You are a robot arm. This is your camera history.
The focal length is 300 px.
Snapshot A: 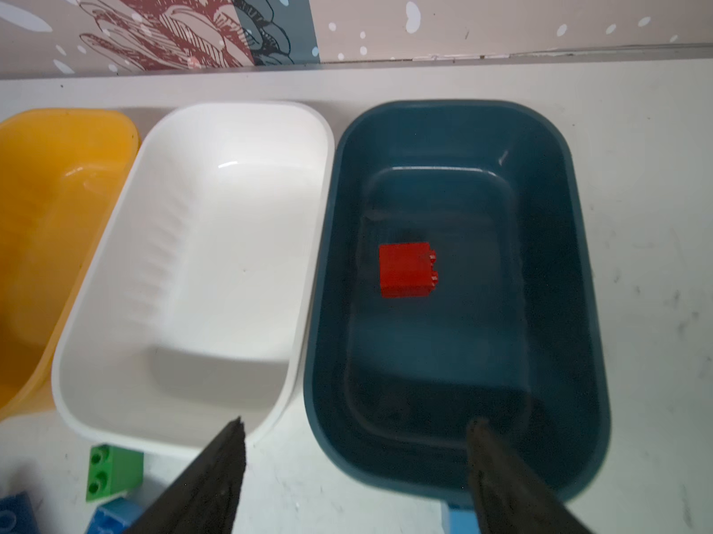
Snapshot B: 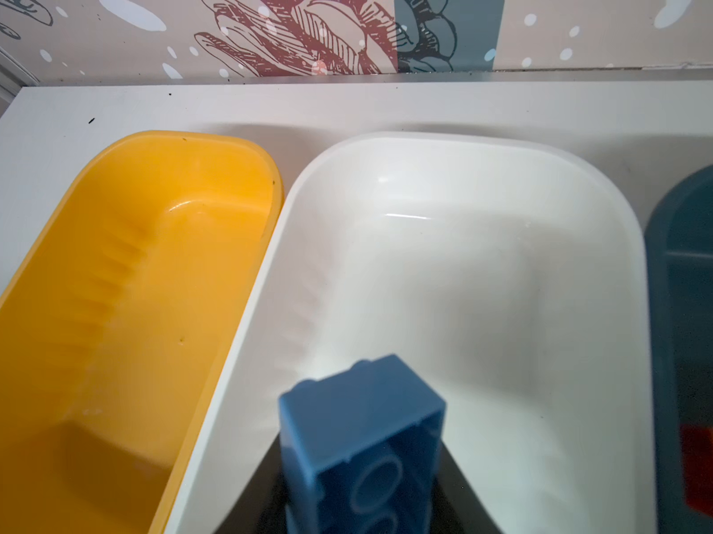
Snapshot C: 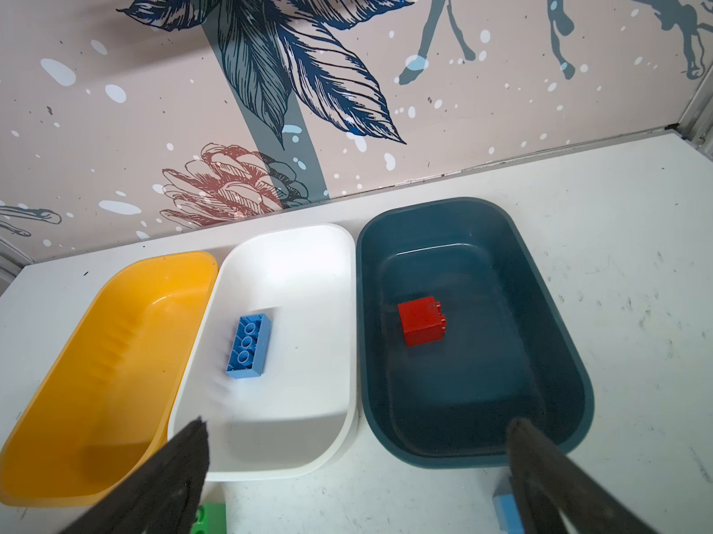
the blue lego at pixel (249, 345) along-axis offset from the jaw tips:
7.7 in
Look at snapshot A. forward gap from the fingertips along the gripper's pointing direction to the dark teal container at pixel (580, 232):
4.4 in
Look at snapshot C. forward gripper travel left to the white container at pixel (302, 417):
5.4 in
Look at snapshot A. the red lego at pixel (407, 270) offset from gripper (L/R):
Right: 1.5 in
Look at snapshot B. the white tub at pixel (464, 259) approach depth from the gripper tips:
4.4 in
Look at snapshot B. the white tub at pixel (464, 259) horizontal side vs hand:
Right
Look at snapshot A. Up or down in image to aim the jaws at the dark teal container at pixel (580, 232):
Up
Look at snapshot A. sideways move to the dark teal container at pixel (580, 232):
Right: 5.5 in
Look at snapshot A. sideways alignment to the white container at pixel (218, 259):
Left: 4.9 in
